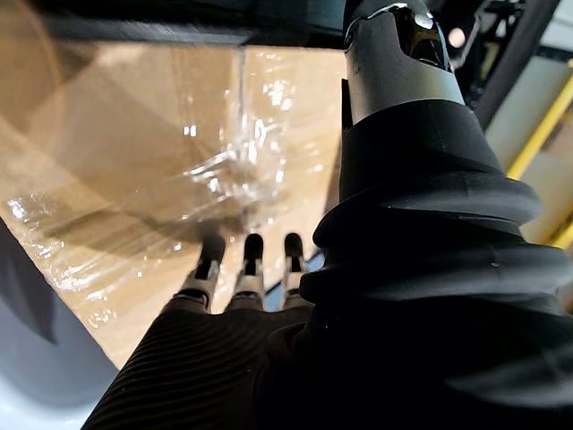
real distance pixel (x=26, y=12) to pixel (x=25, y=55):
1.3 centimeters
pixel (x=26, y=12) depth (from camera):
6.2 centimeters
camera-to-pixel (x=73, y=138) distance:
8.5 centimeters
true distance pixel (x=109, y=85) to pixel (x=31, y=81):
2.0 centimeters
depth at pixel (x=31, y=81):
7.5 centimeters
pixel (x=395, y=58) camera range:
7.7 centimeters
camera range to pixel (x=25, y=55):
7.0 centimeters
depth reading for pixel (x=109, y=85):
8.8 centimeters
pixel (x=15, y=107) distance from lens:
7.4 centimeters
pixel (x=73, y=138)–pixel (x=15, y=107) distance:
1.5 centimeters
